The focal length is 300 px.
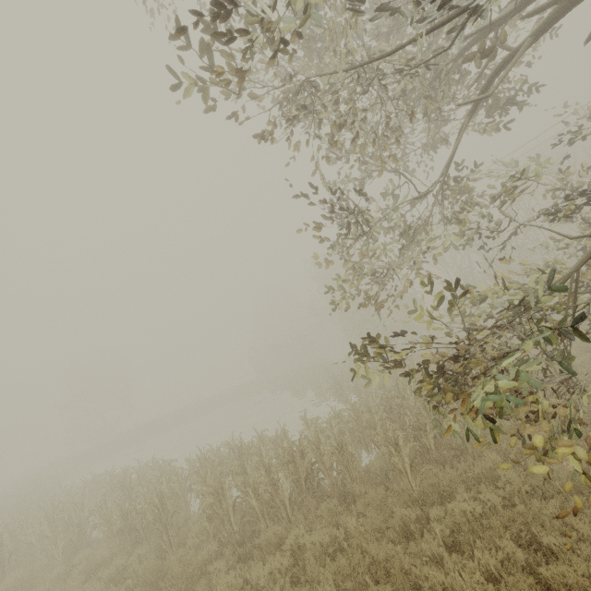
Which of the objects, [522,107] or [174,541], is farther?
[174,541]

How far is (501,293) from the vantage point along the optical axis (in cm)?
443

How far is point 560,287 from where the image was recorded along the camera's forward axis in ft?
8.46

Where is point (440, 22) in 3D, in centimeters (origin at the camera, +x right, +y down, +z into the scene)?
(153, -287, 310)

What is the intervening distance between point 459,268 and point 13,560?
27.3 metres

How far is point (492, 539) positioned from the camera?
15.3 ft

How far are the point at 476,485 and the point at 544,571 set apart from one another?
209 cm

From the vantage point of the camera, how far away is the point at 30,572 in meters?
10.1

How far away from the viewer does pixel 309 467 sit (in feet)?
27.8

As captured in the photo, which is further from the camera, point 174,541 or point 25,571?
point 25,571

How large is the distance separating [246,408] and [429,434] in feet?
89.1

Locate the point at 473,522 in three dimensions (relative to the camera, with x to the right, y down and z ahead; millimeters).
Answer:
(3191, 4070, 5305)

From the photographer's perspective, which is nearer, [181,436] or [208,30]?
[208,30]

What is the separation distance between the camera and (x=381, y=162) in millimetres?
4484

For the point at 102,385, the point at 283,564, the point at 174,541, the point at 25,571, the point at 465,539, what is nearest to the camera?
the point at 465,539

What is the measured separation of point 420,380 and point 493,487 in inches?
142

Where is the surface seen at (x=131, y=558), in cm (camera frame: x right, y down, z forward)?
(-448, 718, 807)

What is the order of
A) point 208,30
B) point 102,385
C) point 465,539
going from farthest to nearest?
1. point 102,385
2. point 465,539
3. point 208,30
